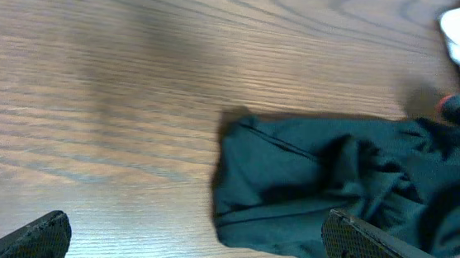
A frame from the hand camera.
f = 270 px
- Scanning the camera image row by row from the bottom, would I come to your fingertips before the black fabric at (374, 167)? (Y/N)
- Y.
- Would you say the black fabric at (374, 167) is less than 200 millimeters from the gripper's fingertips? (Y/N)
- N.
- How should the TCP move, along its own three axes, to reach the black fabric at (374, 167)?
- Right 217 millimeters, then down 114 millimeters, then forward 202 millimeters.
